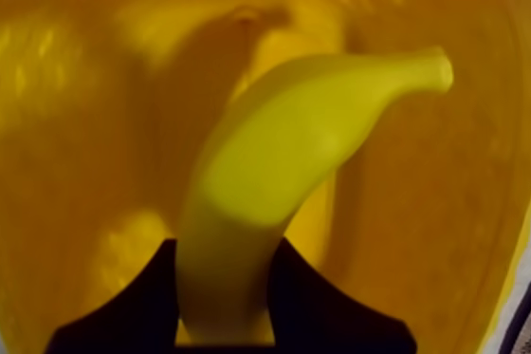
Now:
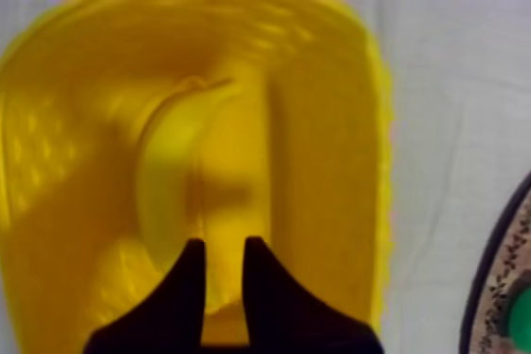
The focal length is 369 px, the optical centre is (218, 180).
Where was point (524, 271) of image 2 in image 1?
out of view
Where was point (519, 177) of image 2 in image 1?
out of view
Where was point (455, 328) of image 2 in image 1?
[500, 327]
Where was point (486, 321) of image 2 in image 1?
out of view
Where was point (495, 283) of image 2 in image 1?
out of view
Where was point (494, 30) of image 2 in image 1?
out of view
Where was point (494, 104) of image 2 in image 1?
out of view
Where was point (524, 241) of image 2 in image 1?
out of view
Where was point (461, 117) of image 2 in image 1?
out of view
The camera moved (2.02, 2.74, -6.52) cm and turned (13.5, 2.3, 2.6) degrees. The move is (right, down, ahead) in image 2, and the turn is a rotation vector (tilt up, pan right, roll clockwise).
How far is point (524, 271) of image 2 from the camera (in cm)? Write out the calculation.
Same point in image 1: out of view, so can't triangulate
Estimated depth ~ 24.6 cm
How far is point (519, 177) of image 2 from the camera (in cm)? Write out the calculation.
Same point in image 1: out of view, so can't triangulate
Estimated depth ~ 25.1 cm
